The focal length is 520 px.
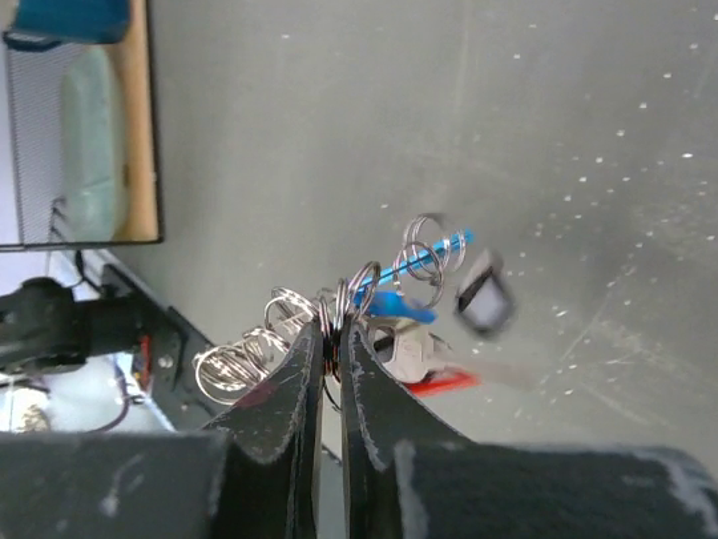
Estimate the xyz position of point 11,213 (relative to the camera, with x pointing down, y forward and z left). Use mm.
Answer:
(-72, 656, 449)

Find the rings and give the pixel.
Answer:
(322,316)

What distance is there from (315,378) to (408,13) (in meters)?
0.29

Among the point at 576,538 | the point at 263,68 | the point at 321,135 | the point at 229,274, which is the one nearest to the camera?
the point at 576,538

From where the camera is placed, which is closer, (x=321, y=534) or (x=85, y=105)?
(x=321, y=534)

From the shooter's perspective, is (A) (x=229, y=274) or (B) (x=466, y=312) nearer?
(B) (x=466, y=312)

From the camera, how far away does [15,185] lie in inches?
25.89

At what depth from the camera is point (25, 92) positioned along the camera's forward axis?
2.058 feet

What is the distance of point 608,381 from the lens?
0.26 m

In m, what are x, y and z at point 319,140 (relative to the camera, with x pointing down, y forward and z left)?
(-0.097, 0.389, 0.030)

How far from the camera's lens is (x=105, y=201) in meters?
0.57

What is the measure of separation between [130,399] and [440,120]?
51.3cm

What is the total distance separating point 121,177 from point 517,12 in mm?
438

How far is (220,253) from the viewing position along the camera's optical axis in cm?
48.7

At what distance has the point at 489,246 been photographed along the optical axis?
303mm

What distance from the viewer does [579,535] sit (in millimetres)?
31

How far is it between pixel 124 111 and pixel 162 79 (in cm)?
6.1

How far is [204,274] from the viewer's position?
1.662 feet
